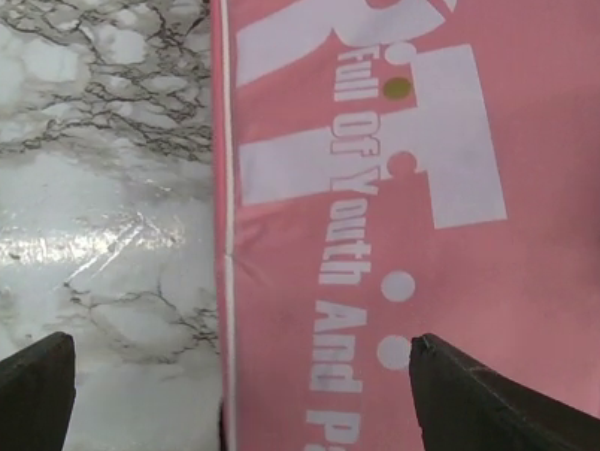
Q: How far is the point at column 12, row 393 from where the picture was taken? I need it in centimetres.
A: Approximately 10.6 cm.
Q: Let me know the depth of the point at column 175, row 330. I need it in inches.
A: Approximately 13.4 in.
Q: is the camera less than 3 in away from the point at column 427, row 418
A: No.
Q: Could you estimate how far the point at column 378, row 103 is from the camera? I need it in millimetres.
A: Approximately 242 mm.
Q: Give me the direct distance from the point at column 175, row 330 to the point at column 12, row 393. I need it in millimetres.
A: Approximately 237 mm.
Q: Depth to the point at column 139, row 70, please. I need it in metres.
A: Approximately 0.352 m.
